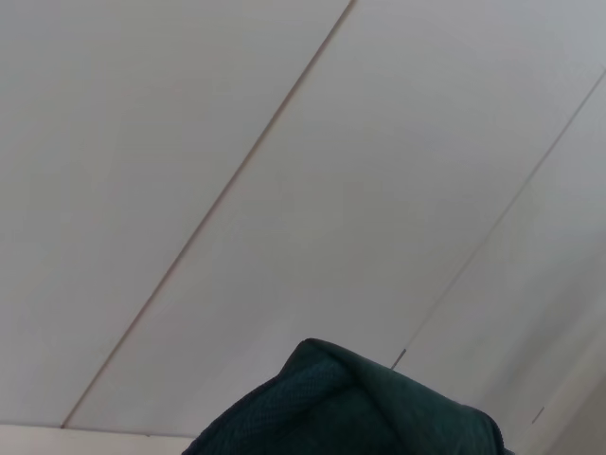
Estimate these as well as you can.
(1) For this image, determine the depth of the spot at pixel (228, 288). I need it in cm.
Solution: 44.2 cm
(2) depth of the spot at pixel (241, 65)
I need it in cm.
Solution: 34.7 cm
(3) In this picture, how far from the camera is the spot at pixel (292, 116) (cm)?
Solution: 39.3 cm
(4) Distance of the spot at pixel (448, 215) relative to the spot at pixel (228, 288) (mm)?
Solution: 266 mm
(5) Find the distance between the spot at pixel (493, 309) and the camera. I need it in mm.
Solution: 802 mm
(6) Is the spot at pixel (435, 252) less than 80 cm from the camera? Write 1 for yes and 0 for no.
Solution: 1
